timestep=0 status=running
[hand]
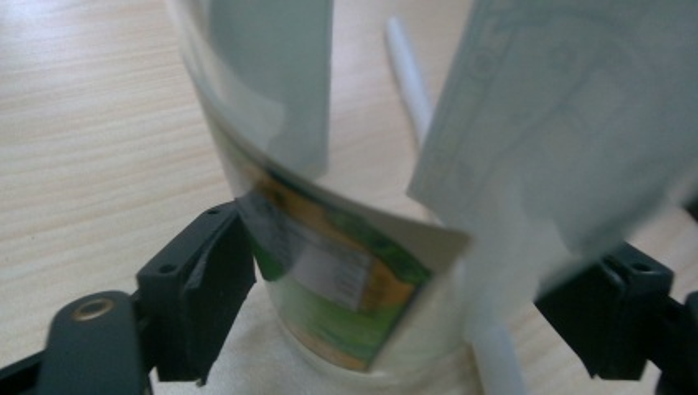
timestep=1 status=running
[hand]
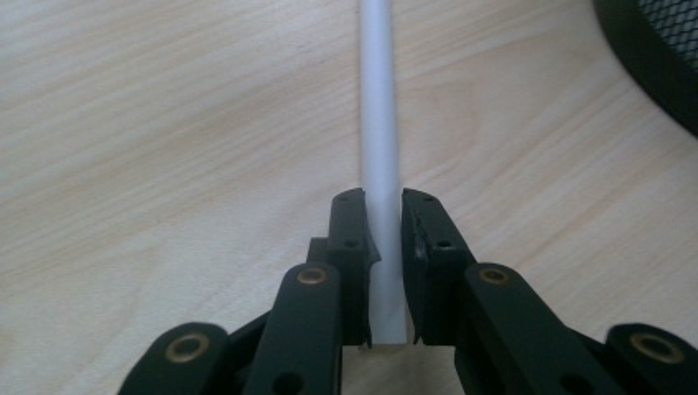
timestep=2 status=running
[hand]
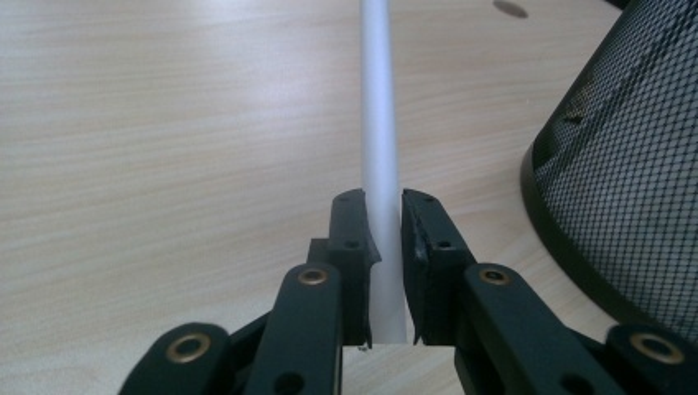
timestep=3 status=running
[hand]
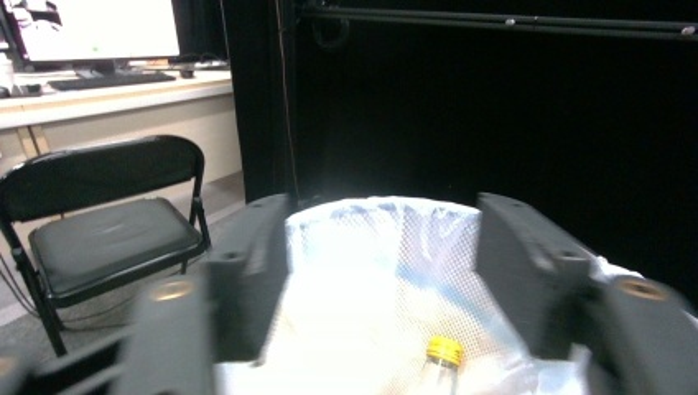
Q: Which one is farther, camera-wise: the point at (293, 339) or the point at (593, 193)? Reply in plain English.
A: Between the point at (293, 339) and the point at (593, 193), the object deeper in the scene is the point at (593, 193).
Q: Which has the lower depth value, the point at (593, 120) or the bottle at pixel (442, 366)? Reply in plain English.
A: The nearer to the camera, of the point at (593, 120) and the bottle at pixel (442, 366), is the bottle at pixel (442, 366).
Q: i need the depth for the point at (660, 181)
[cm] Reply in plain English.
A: The range from the camera to the point at (660, 181) is 102.4 cm.
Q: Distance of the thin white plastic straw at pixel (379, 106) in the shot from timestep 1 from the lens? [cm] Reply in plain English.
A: The thin white plastic straw at pixel (379, 106) in the shot from timestep 1 lies at roughly 12.7 cm from the camera.
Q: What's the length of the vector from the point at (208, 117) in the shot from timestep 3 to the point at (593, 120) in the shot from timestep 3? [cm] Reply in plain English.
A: Between the point at (208, 117) in the shot from timestep 3 and the point at (593, 120) in the shot from timestep 3, the distance is 152.3 cm.
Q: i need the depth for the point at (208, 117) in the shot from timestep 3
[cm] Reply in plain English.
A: The photo places the point at (208, 117) in the shot from timestep 3 at a depth of 166.3 cm.
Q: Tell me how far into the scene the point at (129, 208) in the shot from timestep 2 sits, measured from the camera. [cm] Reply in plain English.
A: The camera's distance to the point at (129, 208) in the shot from timestep 2 comes out to 17.0 cm.
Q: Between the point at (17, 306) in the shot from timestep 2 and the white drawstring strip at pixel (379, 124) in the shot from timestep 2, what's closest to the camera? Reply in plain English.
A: Of the white drawstring strip at pixel (379, 124) in the shot from timestep 2 and the point at (17, 306) in the shot from timestep 2, the one nearer the lens is the white drawstring strip at pixel (379, 124) in the shot from timestep 2.
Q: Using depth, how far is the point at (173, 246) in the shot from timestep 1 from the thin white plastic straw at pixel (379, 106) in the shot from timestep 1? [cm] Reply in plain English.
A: The segment joining the point at (173, 246) in the shot from timestep 1 and the thin white plastic straw at pixel (379, 106) in the shot from timestep 1 has a length of 8.3 cm.
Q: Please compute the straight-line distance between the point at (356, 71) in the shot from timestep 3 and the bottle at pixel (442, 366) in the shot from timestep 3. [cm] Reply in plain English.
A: The straight-line distance between the point at (356, 71) in the shot from timestep 3 and the bottle at pixel (442, 366) in the shot from timestep 3 is 137.8 cm.
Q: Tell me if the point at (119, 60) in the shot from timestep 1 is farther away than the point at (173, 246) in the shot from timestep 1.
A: Yes
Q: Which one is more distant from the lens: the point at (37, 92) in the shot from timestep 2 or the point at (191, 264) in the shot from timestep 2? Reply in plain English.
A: Comparing the point at (191, 264) in the shot from timestep 2 and the point at (37, 92) in the shot from timestep 2, the more distant object is the point at (37, 92) in the shot from timestep 2.
